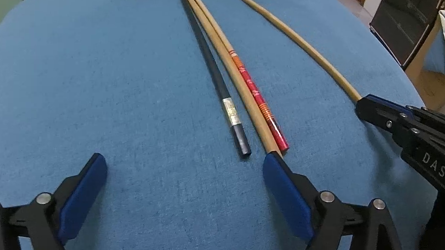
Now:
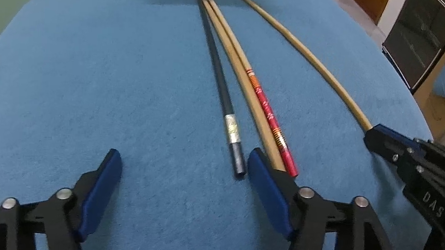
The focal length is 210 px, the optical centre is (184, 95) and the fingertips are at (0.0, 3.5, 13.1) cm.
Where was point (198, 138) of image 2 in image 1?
[186, 120]
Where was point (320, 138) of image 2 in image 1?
[309, 112]
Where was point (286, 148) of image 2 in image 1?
[274, 122]
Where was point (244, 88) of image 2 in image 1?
[229, 69]
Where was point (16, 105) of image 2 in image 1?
[9, 107]
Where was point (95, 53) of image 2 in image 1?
[82, 50]
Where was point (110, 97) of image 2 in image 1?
[99, 89]
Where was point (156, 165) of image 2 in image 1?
[146, 149]
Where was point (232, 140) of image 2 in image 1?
[232, 122]
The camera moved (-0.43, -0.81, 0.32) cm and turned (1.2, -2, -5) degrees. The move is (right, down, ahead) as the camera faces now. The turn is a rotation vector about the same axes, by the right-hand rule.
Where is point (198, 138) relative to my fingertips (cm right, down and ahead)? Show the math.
Match in image 1: (186, 120)
Lens distortion: small
With the camera's turn undone = (186, 120) rotated by (-1.2, 2, 5) degrees = (191, 125)
Shift in y = 125 − 138 = -13 px
Pixels from centre = 125 − 95 = 30 px
Depth = (focal length × move down − pixels from centre × move ahead) ÷ shift = (210 × (-0.81) − 30 × 0.32) ÷ (-13) = (-170.1 − 9.6) ÷ (-13) = -179.7 ÷ (-13) = 13.8 cm
Right of the camera = (x − centre x) × depth ÷ focal length = (198 − 184) × 13.8 ÷ 210 = 0.9 cm
Down from the camera = (y − centre y) × depth ÷ focal length = (138 − 95) × 13.8 ÷ 210 = 2.8 cm
Offset = (right, down, depth) − fingertips = (0.9, 2.8, 13.8) − (0.0, 3.5, 13.1) = (0.9, -0.7, 0.7) cm
Between the fingers? maybe
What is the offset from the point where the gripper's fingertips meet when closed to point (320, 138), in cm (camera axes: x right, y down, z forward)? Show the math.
Match in image 1: (309, 112)
Lens distortion: too large to triangulate
Depth ≈ 12.7 cm
Right of the camera ≈ 9.8 cm
Down from the camera ≈ 3.1 cm
Offset = (right, down, depth) − fingertips = (9.8, 3.1, 12.7) − (0.0, 3.5, 13.1) = (9.8, -0.4, -0.4) cm
Between the fingers? no
